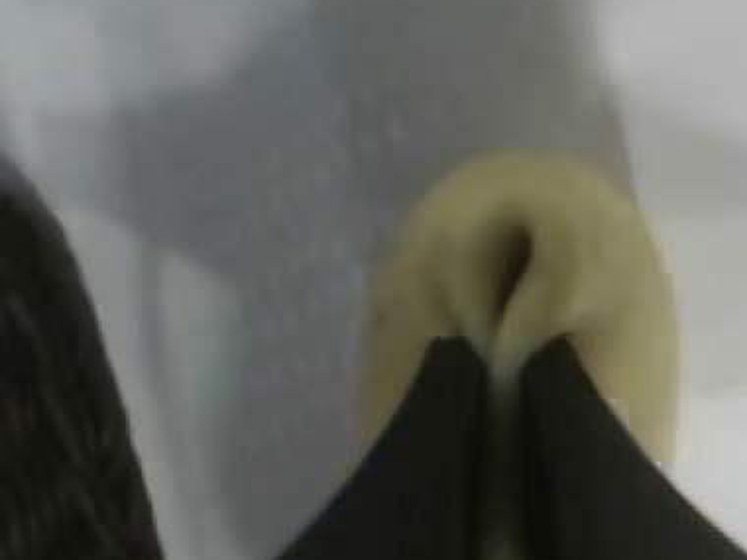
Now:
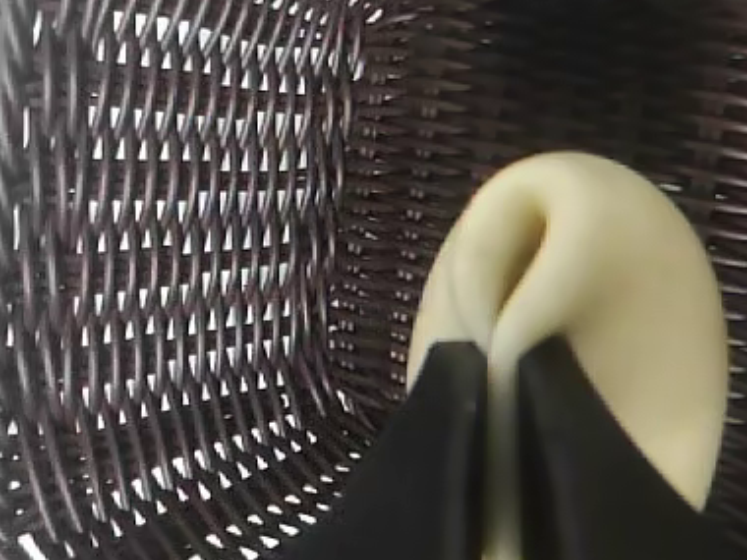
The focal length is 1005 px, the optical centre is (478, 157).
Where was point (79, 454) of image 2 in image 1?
out of view
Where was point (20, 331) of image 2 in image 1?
out of view
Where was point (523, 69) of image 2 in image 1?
out of view
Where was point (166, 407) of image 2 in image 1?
out of view
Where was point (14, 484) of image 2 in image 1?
out of view
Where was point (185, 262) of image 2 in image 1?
out of view
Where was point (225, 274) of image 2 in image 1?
out of view
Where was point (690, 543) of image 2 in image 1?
on the gripper
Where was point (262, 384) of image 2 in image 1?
out of view
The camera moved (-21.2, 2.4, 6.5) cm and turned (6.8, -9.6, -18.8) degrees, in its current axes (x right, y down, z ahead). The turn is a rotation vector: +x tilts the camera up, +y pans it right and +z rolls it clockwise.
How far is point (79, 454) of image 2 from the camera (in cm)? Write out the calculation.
Match in image 1: out of view, so can't triangulate
Depth by eye: about 24.4 cm
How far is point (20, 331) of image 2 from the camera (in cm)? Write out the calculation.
Match in image 1: out of view, so can't triangulate
Depth by eye: about 23.5 cm
